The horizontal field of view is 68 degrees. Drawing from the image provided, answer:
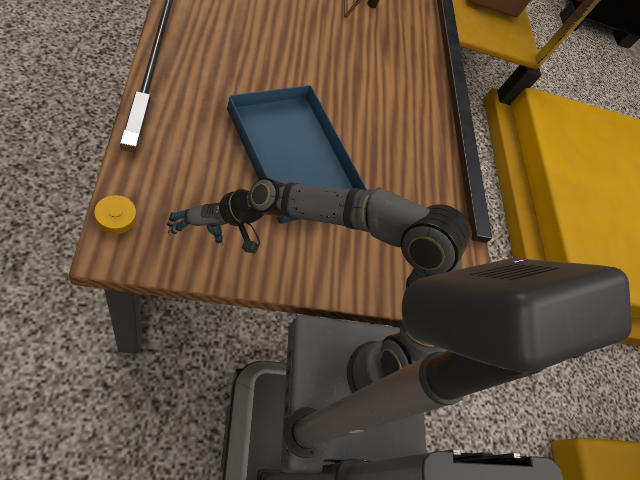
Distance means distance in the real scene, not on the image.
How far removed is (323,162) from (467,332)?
97.1 centimetres

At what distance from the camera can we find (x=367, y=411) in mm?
597

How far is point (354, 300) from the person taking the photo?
1.106 m

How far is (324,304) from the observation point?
1.079 m

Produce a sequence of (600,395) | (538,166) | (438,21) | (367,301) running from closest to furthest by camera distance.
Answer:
(367,301) → (438,21) → (600,395) → (538,166)

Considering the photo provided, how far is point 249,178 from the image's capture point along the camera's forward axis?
117.1cm

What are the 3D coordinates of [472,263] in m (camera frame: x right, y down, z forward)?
(0.403, 0.062, 1.262)

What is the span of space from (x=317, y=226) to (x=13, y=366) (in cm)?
116.9

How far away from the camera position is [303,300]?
3.502ft

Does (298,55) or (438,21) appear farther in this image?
(438,21)

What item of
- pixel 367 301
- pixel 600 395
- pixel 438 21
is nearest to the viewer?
pixel 367 301

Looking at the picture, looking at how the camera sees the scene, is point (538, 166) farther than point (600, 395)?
Yes

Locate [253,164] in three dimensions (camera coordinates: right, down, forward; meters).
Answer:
(-0.164, -0.186, 1.179)

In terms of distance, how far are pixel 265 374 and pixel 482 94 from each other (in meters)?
2.308

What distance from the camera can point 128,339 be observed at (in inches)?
60.68

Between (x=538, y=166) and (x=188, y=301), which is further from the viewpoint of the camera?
(x=538, y=166)

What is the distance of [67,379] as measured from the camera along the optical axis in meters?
1.600

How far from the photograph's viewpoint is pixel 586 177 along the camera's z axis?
2530mm

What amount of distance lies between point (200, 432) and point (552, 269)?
5.090 ft

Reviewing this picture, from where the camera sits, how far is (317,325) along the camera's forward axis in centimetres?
101.9

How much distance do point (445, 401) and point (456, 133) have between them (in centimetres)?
114.2

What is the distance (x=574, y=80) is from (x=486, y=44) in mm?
1258

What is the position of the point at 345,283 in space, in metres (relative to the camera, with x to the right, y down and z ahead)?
(0.060, 0.102, 1.119)
